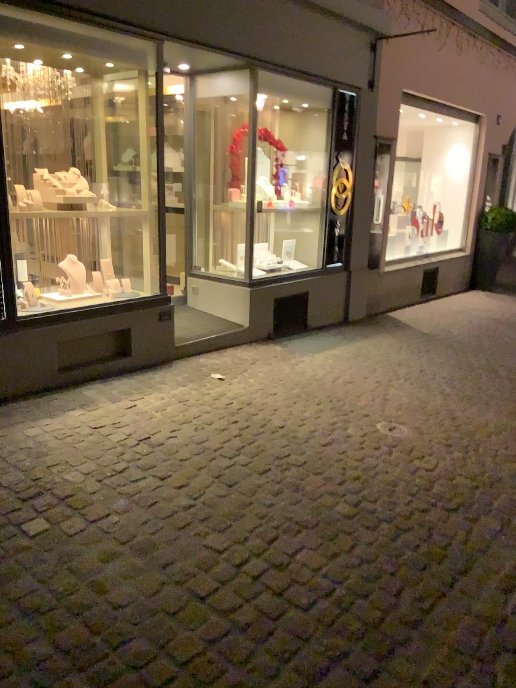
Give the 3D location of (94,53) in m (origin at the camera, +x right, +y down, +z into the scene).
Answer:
(-1.06, -1.85, 3.72)

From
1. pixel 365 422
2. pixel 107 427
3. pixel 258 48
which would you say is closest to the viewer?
pixel 107 427

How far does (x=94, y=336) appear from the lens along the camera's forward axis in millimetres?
4055

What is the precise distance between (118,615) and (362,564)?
3.12 feet

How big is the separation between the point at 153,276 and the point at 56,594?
9.18 feet

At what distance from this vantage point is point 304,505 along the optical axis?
8.62 ft

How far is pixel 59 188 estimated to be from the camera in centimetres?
394

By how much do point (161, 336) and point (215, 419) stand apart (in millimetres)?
1190

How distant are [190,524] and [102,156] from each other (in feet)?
10.3

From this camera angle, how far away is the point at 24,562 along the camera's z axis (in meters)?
2.05

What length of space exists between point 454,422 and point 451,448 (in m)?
0.48

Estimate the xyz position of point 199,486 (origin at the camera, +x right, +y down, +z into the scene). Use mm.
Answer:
(-275, 711, 2699)

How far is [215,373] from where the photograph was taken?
432cm

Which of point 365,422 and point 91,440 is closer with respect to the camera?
point 91,440

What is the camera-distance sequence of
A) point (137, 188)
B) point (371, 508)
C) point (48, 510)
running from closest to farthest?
point (48, 510)
point (371, 508)
point (137, 188)

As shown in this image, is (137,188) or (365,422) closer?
(365,422)

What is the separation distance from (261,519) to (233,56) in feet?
12.1

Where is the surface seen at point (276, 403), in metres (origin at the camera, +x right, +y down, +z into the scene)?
(0.14, 0.45, 3.87)

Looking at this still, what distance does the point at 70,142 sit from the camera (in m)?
4.28

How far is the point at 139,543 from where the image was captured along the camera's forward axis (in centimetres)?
223

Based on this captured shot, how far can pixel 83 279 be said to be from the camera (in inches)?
169

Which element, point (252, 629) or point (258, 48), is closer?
point (252, 629)

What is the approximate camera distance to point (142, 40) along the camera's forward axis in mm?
3875
